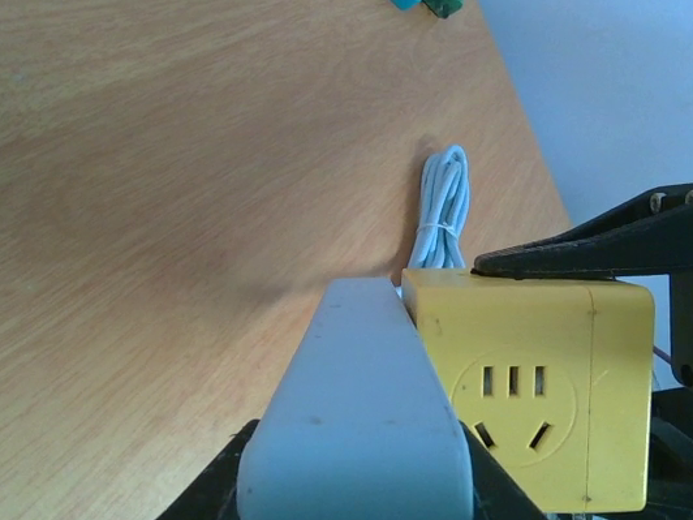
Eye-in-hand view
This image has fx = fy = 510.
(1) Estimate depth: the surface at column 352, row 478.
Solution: 2.5 inches
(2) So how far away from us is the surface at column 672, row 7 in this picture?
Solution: 21.3 inches
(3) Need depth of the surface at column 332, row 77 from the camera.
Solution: 13.6 inches
